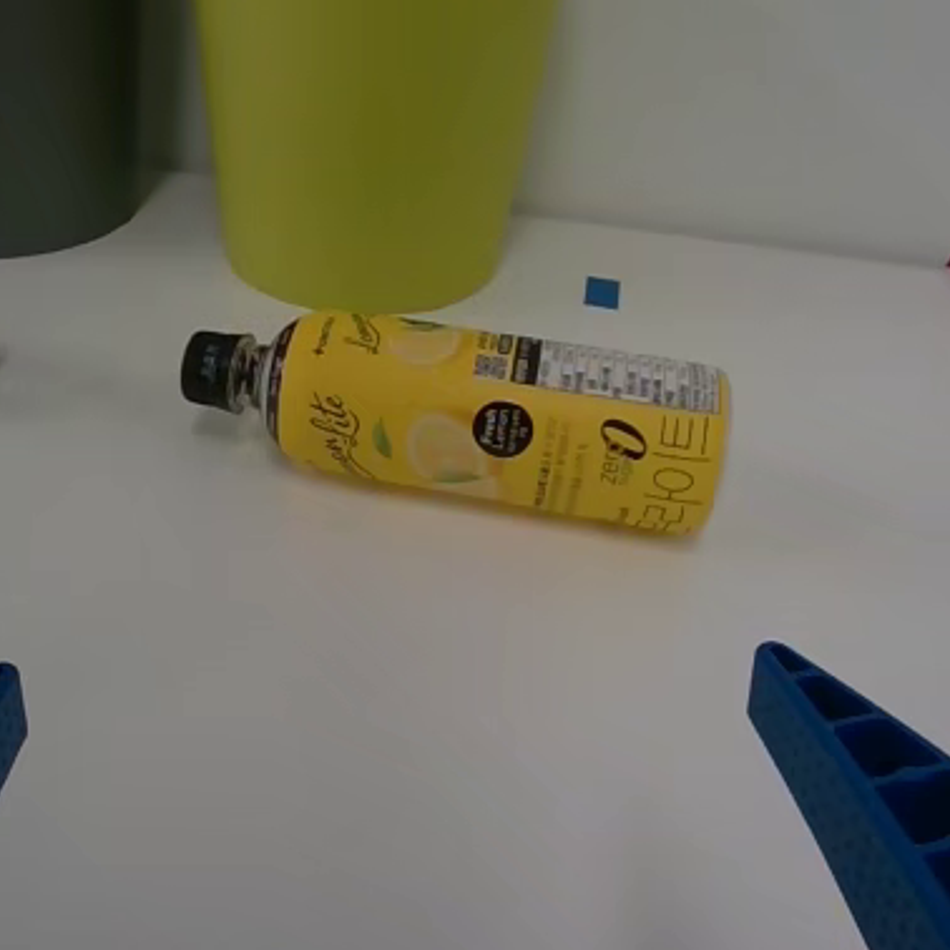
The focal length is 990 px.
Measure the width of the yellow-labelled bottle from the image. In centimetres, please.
6.1 cm.
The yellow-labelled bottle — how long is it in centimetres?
20.3 cm.
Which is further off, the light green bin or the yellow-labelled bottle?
The light green bin.
